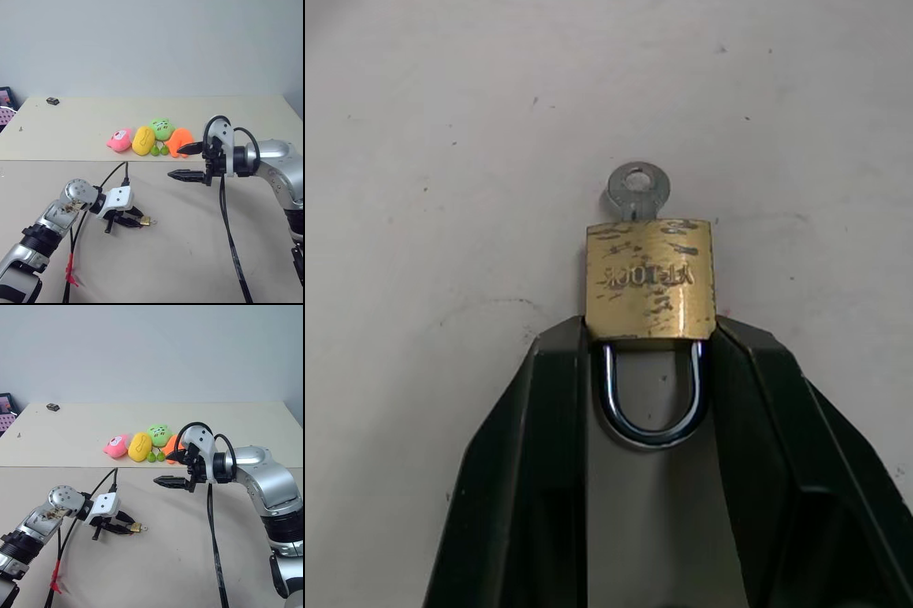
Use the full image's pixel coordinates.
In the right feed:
1. depth of the key seen at (639, 192)
1. 185 mm
2. 104 mm
2.
2. Tell me the distance from the viewpoint to the brass padlock seen at (650, 280).
1. 203 mm
2. 93 mm
3. 979 mm
4. 446 mm
2.
3. Please compare the spot at pixel (733, 108) and the spot at pixel (598, 407) and say which is nearer to the camera.
1. the spot at pixel (598, 407)
2. the spot at pixel (733, 108)
1.
4. How far into the scene is the spot at pixel (514, 332), counting from the camera?
1. 108 mm
2. 65 mm
3. 39 mm
4. 179 mm
1.
5. What distance separates the spot at pixel (901, 331) from the camera?
1. 159 mm
2. 103 mm
3. 382 mm
4. 247 mm
2.
